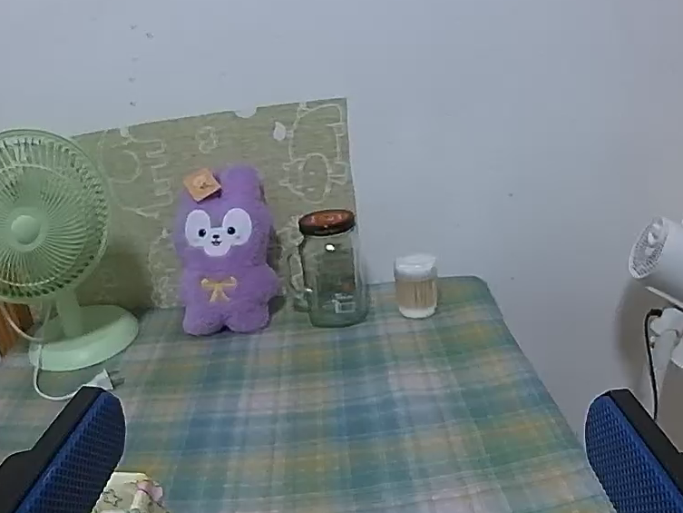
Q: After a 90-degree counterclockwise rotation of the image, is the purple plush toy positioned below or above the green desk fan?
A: Above
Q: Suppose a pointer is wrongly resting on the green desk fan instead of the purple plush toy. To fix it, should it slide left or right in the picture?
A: Right
